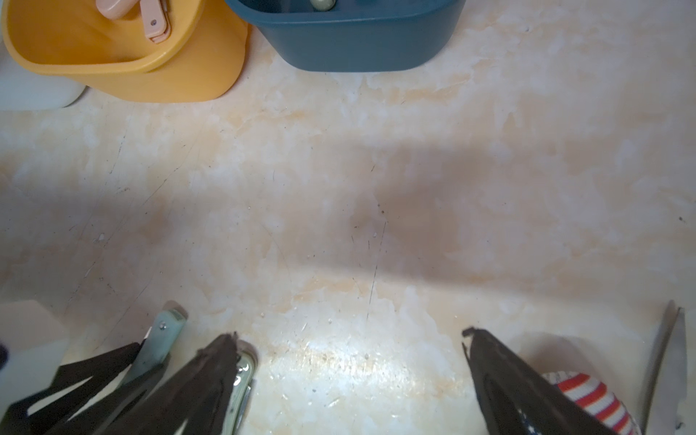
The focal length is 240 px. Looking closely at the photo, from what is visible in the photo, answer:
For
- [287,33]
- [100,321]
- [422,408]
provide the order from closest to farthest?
1. [287,33]
2. [422,408]
3. [100,321]

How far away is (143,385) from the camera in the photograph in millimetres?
182

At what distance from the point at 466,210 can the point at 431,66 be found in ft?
0.35

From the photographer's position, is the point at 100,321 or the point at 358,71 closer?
the point at 358,71

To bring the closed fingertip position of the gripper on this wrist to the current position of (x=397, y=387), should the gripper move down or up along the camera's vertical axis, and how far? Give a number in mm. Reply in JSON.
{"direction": "down", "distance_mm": 64}

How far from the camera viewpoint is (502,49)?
0.18 m

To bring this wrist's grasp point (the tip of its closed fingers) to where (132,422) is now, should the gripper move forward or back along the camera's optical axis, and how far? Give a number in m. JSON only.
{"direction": "back", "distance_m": 0.038}

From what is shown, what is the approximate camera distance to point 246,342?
0.20m

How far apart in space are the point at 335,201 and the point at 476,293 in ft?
0.39

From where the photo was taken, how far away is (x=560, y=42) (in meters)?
0.17

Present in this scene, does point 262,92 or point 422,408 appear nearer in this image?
point 422,408

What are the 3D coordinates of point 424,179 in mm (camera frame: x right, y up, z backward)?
(57, 25, -183)

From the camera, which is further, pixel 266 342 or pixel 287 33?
pixel 266 342

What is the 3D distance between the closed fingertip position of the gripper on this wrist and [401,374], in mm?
103

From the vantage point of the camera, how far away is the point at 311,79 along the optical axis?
0.672 feet

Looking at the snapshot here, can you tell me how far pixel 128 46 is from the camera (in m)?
0.24

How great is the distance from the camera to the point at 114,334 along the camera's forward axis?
0.706ft

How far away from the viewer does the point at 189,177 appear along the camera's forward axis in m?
0.22

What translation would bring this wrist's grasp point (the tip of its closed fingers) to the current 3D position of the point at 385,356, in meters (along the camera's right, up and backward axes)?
(0.027, -0.045, -0.081)

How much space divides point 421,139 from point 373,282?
10.7cm

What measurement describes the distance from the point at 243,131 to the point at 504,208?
214 mm

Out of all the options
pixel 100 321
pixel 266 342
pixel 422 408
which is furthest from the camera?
pixel 100 321

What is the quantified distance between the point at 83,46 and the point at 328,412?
0.35m

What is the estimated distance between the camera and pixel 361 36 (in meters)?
0.14

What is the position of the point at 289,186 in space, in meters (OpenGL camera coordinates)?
(-0.048, 0.022, -0.200)

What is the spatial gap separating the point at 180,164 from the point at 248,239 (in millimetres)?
93

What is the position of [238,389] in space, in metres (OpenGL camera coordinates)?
(-0.082, -0.122, -0.183)
